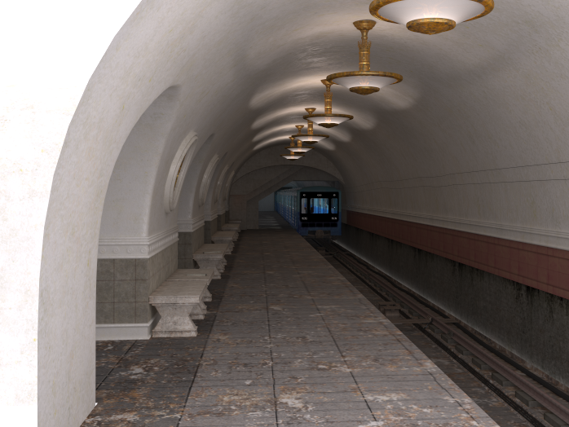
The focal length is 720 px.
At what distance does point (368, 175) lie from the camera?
2580 cm

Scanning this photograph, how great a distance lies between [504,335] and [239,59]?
7060 millimetres

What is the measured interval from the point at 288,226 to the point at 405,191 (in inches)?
744

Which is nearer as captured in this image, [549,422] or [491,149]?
[549,422]

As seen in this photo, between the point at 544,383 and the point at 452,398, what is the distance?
15.5ft

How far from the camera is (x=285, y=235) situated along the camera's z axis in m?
30.5

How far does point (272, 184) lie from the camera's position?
35.1 m

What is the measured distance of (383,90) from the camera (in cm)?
1420

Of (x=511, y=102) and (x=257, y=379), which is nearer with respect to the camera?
(x=257, y=379)

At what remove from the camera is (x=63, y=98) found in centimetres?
676

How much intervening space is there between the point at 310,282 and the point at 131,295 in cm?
593

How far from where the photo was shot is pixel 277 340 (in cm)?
872

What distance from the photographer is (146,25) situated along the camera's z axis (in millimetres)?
4956

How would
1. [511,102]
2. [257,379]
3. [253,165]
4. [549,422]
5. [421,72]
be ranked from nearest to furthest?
1. [257,379]
2. [549,422]
3. [511,102]
4. [421,72]
5. [253,165]

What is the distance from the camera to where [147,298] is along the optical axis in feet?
29.2

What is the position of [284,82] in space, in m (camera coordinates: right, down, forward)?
(-0.01, -2.46, 13.54)

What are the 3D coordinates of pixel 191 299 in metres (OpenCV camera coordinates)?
(-1.12, 1.05, 8.98)

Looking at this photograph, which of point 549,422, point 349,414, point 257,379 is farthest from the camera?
point 549,422

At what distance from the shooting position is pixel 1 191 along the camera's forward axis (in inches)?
243

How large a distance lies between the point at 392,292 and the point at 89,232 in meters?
14.4

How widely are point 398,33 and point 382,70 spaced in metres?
2.68

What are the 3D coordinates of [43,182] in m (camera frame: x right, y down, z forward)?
(-2.01, -0.27, 6.20)

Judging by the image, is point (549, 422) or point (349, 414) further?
point (549, 422)
